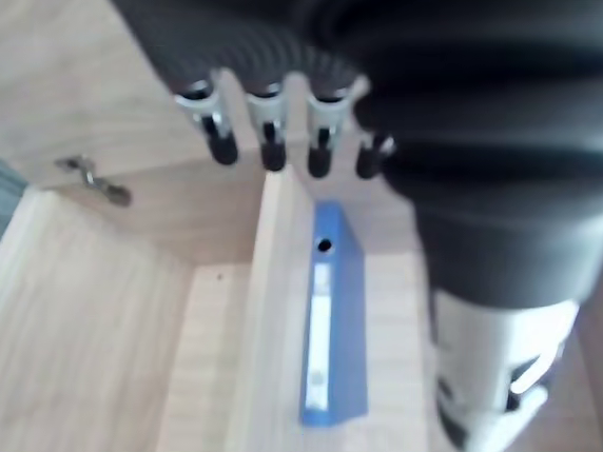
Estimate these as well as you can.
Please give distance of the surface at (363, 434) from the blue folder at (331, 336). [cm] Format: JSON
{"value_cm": 23.1}
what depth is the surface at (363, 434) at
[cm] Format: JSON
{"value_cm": 48.0}
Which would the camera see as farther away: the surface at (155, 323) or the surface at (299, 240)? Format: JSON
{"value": "surface at (155, 323)"}
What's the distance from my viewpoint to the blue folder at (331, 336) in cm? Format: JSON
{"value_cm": 37.0}
